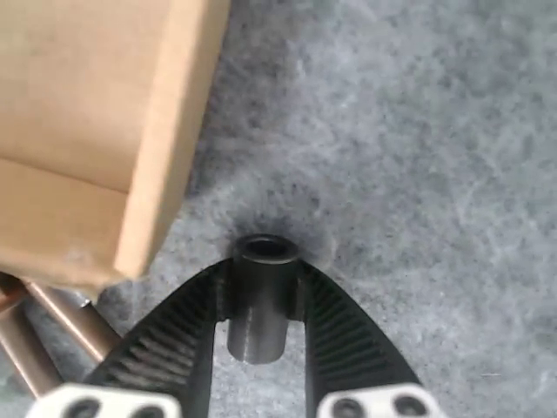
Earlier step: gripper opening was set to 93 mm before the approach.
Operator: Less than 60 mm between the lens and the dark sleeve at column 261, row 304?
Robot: No.
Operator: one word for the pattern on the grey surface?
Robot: mottled
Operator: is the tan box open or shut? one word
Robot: open
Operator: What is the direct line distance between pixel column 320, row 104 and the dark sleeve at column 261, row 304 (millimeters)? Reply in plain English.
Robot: The dark sleeve at column 261, row 304 lies at a distance from pixel column 320, row 104 of about 56 mm.
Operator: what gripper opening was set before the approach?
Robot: It was set to 93 mm.
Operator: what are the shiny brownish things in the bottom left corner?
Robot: copper-coloured tubes or rods
